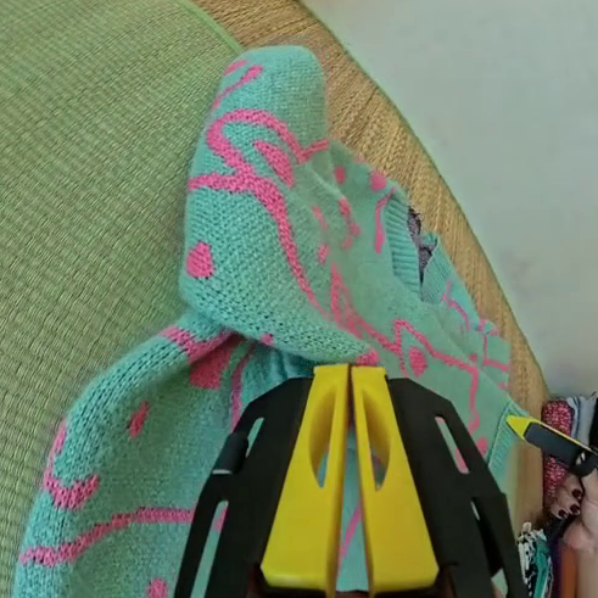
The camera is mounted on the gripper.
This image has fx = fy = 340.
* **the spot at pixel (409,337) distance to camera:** 10.8 inches
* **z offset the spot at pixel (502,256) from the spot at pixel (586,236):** 4.8 inches
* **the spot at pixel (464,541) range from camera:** 2.1 inches
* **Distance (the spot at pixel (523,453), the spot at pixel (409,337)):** 24.1 inches
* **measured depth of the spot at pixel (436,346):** 11.8 inches
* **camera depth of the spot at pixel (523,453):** 24.0 inches
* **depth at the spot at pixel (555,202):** 20.3 inches
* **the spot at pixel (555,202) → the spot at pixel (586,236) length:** 4.4 inches
